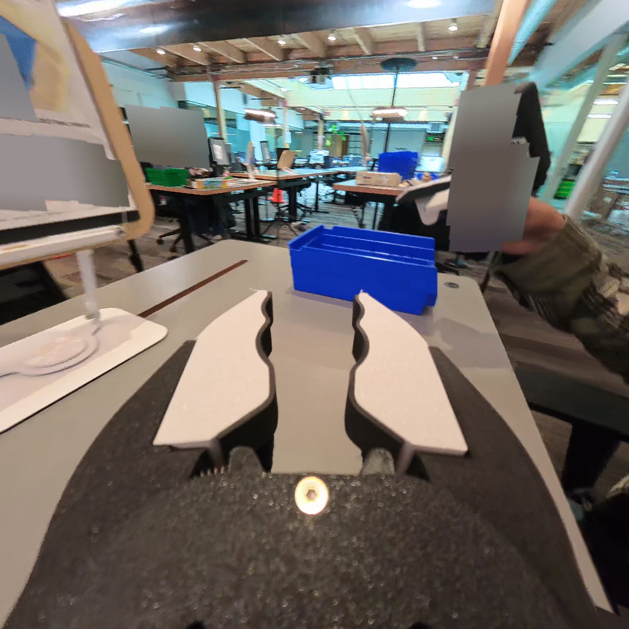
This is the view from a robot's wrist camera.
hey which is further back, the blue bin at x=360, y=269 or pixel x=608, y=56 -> pixel x=608, y=56
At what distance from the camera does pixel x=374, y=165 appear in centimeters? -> ~304.4 centimeters
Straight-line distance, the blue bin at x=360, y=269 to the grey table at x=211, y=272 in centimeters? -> ~36.8 centimeters
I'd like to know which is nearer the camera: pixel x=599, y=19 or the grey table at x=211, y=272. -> the grey table at x=211, y=272
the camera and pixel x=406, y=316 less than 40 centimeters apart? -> no
